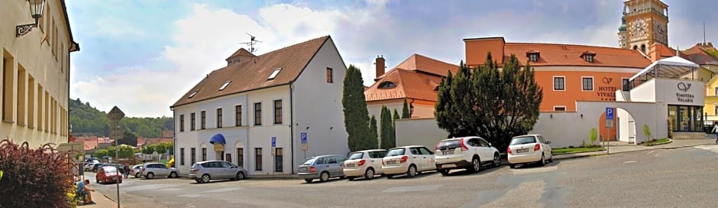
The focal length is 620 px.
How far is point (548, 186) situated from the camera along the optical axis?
1680cm

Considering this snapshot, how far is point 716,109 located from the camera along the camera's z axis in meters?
68.4

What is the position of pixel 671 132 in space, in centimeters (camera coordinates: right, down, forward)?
(1954, 179, 3894)

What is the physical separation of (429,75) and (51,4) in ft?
135

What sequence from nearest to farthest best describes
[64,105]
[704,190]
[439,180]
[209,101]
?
[704,190], [439,180], [64,105], [209,101]

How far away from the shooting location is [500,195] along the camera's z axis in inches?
622

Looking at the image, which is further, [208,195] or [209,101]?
[209,101]

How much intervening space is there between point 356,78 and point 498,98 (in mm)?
12079

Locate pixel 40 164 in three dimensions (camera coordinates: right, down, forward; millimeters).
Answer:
(-5062, 954, 9891)

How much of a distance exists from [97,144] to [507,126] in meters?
51.8

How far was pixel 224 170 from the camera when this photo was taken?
39188 millimetres

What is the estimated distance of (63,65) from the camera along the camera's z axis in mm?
26672

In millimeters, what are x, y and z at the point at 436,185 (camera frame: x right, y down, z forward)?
(2566, 2693, 20578)

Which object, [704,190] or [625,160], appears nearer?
[704,190]

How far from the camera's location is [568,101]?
166 feet

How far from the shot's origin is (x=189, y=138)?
5456cm

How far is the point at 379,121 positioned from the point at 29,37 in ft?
119

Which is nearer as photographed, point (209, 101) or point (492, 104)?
point (492, 104)

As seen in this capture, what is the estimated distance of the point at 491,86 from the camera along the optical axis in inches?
1210

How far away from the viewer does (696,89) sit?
132 ft

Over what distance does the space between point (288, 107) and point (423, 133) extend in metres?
9.08

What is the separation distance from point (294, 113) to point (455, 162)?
17301 mm

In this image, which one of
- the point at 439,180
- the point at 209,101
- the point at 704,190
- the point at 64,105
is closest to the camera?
the point at 704,190
